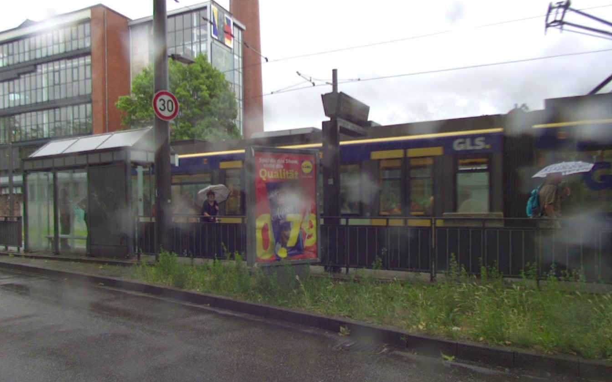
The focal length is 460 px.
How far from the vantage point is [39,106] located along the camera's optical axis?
39.2 meters

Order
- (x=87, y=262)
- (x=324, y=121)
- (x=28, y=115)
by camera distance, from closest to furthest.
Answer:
(x=324, y=121) → (x=87, y=262) → (x=28, y=115)

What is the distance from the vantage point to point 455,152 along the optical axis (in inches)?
383

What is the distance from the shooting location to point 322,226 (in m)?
7.83

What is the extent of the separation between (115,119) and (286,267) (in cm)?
3543

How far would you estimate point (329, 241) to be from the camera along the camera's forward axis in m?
8.08

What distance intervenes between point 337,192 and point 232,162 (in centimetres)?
481

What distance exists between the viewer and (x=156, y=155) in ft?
36.2

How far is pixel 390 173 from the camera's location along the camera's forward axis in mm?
10307

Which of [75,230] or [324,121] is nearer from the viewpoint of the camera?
[324,121]

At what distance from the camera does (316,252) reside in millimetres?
7638

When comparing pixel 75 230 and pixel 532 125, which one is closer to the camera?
pixel 532 125

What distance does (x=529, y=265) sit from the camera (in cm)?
680

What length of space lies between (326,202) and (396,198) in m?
2.64

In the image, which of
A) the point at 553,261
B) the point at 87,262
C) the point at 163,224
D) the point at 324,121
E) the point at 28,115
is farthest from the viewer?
the point at 28,115

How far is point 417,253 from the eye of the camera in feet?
24.4

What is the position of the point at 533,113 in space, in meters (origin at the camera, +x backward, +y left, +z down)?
(-9.39, -4.41, -1.45)

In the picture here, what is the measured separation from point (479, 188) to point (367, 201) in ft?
7.52

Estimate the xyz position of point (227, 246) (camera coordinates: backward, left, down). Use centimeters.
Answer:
(-898, 159, 108)

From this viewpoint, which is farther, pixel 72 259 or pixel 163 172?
pixel 163 172

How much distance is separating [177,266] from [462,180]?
19.5ft

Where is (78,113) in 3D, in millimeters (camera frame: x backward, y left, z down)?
(-37352, 19432, -6436)

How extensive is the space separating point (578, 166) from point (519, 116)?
2.54 meters
